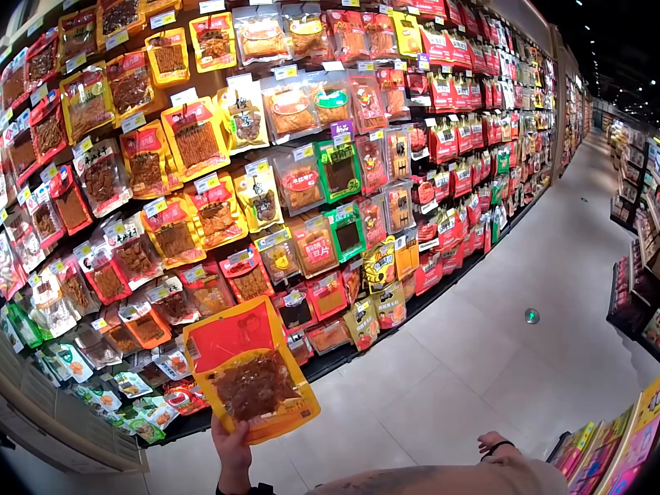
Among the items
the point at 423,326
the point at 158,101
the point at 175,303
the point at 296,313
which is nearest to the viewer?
the point at 158,101

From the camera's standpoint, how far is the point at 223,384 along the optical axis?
0.36 meters

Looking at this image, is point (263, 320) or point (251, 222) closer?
point (263, 320)

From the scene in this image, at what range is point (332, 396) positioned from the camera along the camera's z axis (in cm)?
141.7

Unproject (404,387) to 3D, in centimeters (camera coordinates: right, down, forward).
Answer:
(47.0, 88.2, 136.5)

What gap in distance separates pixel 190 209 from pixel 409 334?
1.56 meters

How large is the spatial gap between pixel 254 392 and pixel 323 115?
894 mm

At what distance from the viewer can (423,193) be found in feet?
4.37

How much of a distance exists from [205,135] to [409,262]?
130.9cm

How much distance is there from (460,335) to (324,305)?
1.01m

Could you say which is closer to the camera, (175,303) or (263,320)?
(263,320)

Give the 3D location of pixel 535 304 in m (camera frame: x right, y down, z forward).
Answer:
(1.857, 0.525, 1.689)

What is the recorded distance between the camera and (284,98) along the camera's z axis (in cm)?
74.5

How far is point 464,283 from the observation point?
1.96 m

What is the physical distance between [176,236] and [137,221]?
0.534 ft

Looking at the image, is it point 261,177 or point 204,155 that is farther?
point 261,177

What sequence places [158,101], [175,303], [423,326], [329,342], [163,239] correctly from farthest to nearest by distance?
1. [423,326]
2. [329,342]
3. [175,303]
4. [163,239]
5. [158,101]

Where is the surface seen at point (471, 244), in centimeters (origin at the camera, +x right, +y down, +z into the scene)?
(126.8, -2.3, 201.9)

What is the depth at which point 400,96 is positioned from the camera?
1.01 m

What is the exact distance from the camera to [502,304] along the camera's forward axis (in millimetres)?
1695

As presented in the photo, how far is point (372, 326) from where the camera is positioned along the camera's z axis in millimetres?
1574

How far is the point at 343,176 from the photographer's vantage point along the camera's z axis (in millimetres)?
1057

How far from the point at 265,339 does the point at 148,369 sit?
1.09 metres
